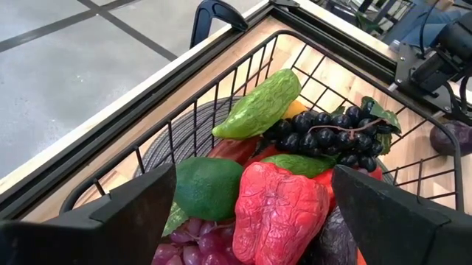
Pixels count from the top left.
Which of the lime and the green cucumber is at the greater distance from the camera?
the green cucumber
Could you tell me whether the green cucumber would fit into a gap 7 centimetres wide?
yes
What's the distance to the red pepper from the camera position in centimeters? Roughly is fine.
15 centimetres
